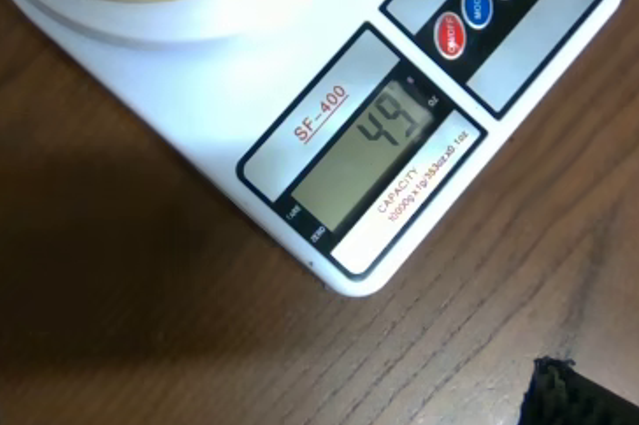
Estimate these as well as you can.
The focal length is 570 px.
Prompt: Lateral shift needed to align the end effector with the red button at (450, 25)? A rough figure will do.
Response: Looks like 6 centimetres right.

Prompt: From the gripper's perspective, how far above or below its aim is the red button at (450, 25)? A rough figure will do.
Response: Looks like 4 centimetres up.

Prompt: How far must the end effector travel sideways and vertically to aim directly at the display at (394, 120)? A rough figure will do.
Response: The move is 4 centimetres right and 1 centimetre up.

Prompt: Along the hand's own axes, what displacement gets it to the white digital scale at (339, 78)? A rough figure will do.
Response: Go 3 centimetres right, 3 centimetres up and 11 centimetres forward.

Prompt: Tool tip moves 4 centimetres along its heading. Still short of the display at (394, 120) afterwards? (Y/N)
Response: Y

